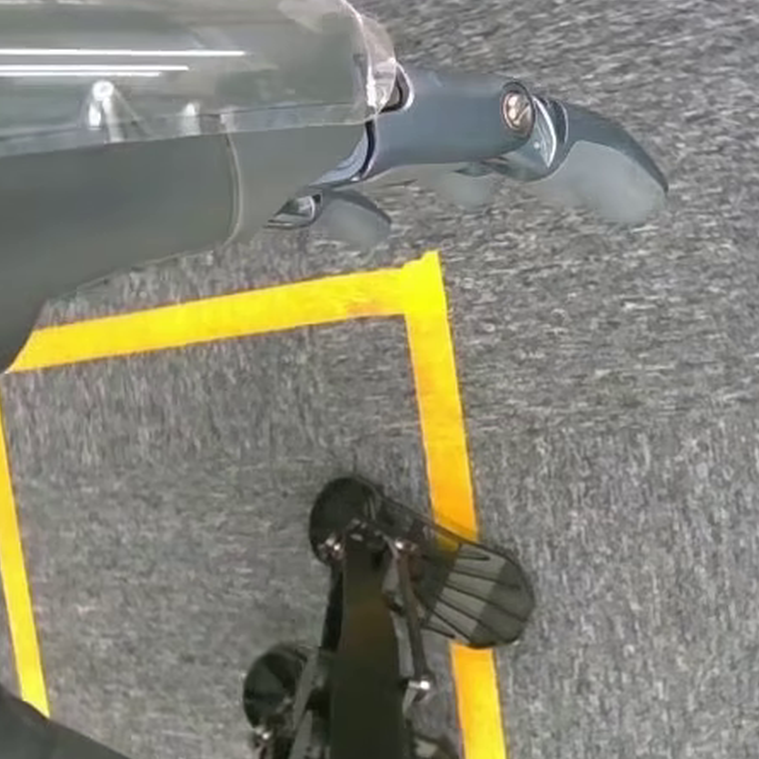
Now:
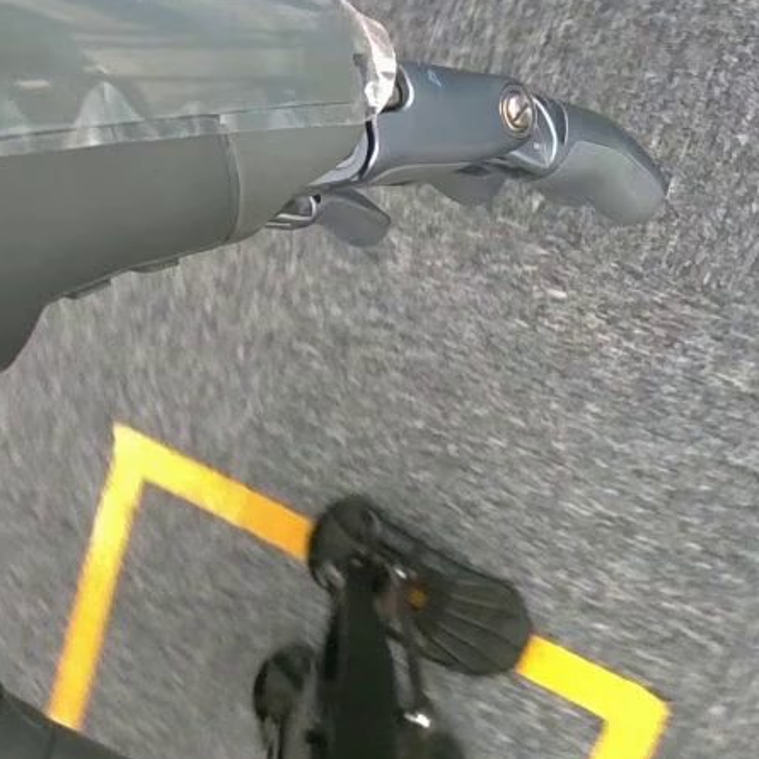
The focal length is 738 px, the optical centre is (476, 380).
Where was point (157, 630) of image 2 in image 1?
[169, 610]
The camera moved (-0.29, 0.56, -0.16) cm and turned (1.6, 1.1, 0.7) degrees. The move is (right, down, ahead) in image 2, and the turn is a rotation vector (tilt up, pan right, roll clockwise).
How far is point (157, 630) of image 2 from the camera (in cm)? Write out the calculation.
Same point in image 1: (169, 610)
Lens distortion: small
With the camera's turn undone = (169, 610) rotated by (-1.6, -1.1, -0.7) degrees = (152, 639)
Disparity in y = 639 - 630 = 9 px, too small to triangulate
Depth by eye ≈ 57.4 cm
